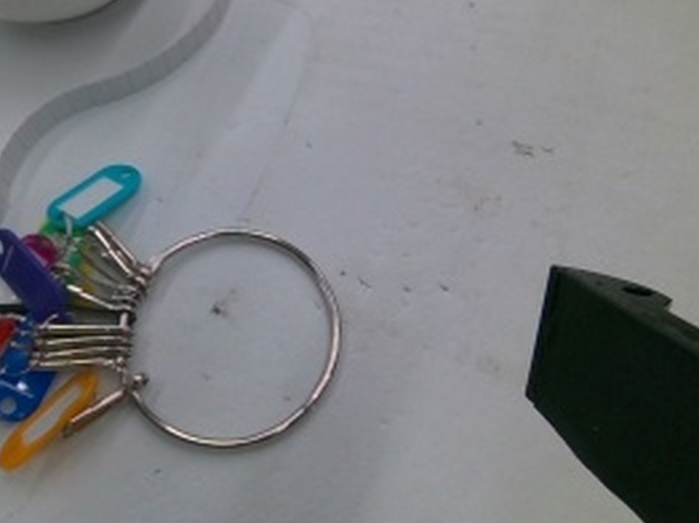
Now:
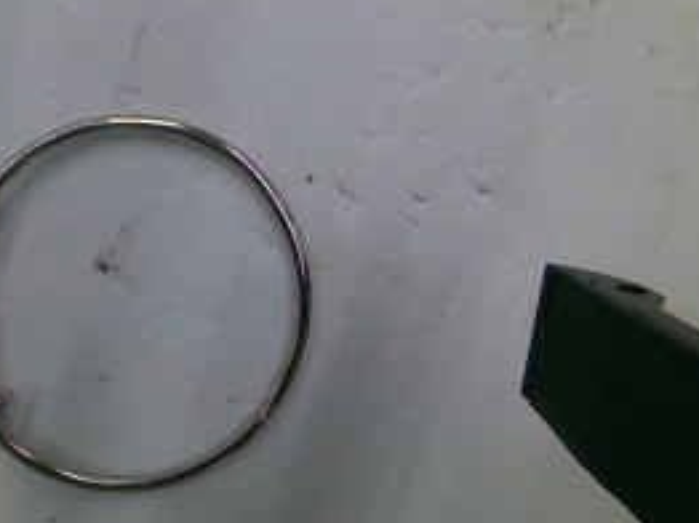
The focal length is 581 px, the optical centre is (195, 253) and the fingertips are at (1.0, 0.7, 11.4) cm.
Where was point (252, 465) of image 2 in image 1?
[296, 445]
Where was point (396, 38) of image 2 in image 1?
[392, 207]
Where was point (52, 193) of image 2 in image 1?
[193, 268]
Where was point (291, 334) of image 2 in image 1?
[328, 359]
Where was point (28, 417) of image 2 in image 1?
[154, 398]
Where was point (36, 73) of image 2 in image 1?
[195, 206]
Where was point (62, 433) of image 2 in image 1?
[175, 411]
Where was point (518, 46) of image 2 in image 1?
[459, 216]
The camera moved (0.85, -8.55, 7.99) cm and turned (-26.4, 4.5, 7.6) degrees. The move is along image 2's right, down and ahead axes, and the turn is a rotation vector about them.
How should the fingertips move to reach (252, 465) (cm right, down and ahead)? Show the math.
Match in image 1: (296, 445)
Lens distortion: small
Corrected for the turn = (296, 445) rotated by (26.4, -4.5, -7.6) degrees = (252, 159)
Shift in y = 159 - 465 = -306 px
Pixels from centre = 159 - 253 = -94 px
Depth = (focal length · move down - pixels from centre · move ahead) / shift = (581 · (-8.55) - (-94) · 7.99) / (-306) = (-4967.55 - (-751.06)) / (-306) = -4216.49 / (-306) = 13.8 cm
Right of the camera = (x - centre x) · depth / focal length = (252 - 195) · 13.8 / 581 = 1.4 cm
Down from the camera = (y - centre y) · depth / focal length = (465 - 253) · 13.8 / 581 = 5.0 cm
From the fingertips = (right, down, depth) - fingertips = (1.4, 5.0, 13.8) - (1.0, 0.7, 11.4) = (0.4, 4.3, 2.4) cm
Would the fingertips close on that exact spot? no
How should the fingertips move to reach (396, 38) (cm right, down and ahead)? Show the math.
Match in image 1: (392, 207)
Lens distortion: small
Corrected for the turn = (392, 207) rotated by (26.4, -4.5, -7.6) degrees = (342, -118)
Shift in y = -118 - 38 = -156 px
Pixels from centre = -118 - 253 = -371 px
Depth = (focal length · move down - pixels from centre · move ahead) / shift = (581 · (-8.55) - (-371) · 7.99) / (-156) = (-4967.55 - (-2964.29)) / (-156) = -2003.26 / (-156) = 12.8 cm
Right of the camera = (x - centre x) · depth / focal length = (396 - 195) · 12.8 / 581 = 4.4 cm
Down from the camera = (y - centre y) · depth / focal length = (38 - 253) · 12.8 / 581 = -4.7 cm
From the fingertips = (right, down, depth) - fingertips = (4.4, -4.7, 12.8) - (1.0, 0.7, 11.4) = (3.4, -5.4, 1.4) cm
Would the fingertips close on that exact spot? no
